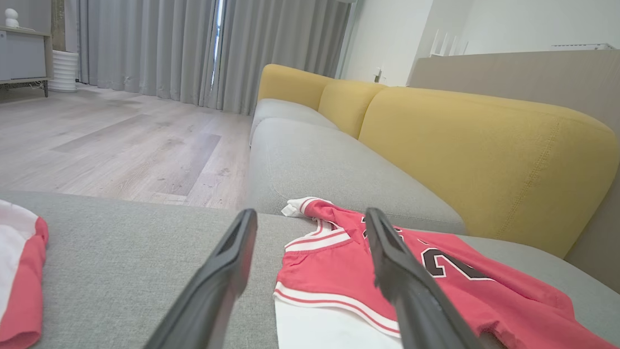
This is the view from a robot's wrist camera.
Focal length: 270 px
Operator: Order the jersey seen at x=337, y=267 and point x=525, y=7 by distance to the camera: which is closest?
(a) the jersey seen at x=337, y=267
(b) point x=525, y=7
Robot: (a)
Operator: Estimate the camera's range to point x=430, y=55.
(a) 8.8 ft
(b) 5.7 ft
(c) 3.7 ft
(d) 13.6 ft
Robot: (b)
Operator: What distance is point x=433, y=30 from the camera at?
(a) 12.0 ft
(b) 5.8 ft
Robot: (b)
